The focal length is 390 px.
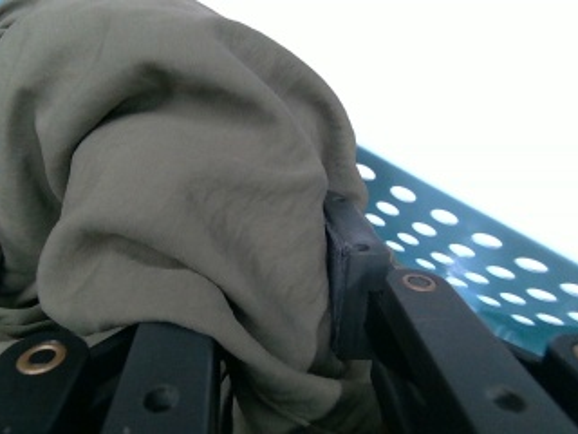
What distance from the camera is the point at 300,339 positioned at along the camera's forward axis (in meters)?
0.08

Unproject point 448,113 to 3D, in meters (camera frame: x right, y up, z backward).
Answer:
(0.085, 0.056, -0.219)

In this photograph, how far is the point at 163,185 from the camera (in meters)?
0.07

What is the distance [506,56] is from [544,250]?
15.3cm

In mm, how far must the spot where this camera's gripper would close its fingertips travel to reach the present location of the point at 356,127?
120

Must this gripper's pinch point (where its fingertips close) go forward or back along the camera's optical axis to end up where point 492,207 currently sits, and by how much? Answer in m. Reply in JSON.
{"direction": "forward", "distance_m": 0.094}

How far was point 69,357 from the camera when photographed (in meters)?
0.06

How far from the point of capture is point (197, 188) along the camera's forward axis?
7.0 centimetres

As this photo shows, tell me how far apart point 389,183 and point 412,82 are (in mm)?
128

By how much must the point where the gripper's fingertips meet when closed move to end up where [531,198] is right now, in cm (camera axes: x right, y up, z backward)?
(12.4, 1.7, -9.6)

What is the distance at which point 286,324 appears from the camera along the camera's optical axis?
77mm

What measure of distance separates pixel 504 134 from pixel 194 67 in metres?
0.20

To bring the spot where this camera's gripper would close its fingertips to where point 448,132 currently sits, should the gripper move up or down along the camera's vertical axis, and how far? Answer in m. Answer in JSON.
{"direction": "up", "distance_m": 0.052}

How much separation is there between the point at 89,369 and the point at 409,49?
226 millimetres

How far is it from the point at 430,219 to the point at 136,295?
0.10 metres

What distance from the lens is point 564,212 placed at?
20.9cm

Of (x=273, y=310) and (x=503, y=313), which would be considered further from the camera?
(x=503, y=313)

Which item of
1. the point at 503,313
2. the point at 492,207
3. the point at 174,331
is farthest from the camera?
the point at 492,207

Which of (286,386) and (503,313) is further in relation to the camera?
(503,313)

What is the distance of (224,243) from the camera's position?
0.07m

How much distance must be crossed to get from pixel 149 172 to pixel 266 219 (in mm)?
24

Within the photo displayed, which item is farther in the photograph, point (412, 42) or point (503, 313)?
point (412, 42)

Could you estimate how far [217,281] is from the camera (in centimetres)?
7.1

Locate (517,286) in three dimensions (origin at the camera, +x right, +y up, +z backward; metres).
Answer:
(0.080, -0.025, -0.146)

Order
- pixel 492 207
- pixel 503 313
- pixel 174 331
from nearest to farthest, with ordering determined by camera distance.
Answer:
1. pixel 174 331
2. pixel 503 313
3. pixel 492 207

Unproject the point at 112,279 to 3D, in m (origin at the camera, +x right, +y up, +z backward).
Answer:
(-0.033, -0.012, -0.070)

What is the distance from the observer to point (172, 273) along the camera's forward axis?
7.0cm
